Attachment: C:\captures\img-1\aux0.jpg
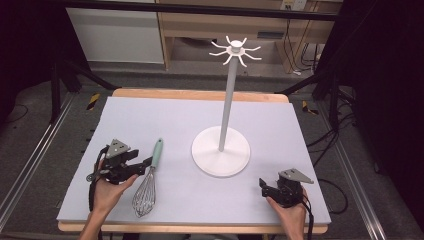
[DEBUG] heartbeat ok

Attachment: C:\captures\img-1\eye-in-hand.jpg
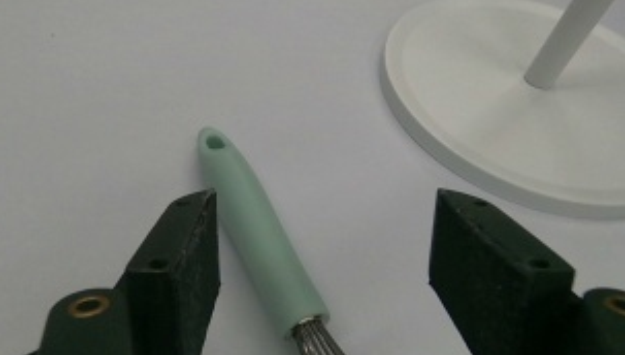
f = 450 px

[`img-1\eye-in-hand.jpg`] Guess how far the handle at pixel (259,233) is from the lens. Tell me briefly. 19.0cm or so.
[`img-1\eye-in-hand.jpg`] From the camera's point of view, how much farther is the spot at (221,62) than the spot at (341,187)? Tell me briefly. The spot at (221,62) is farther by 5.4cm.
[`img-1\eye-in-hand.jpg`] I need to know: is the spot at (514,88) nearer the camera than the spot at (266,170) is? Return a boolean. False
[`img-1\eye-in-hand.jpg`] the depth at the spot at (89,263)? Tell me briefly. I'd say 19.5cm.
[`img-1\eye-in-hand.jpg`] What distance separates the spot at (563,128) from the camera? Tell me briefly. Its depth is about 29.0cm.
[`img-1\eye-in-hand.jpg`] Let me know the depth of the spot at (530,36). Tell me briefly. The spot at (530,36) sits about 35.3cm away.
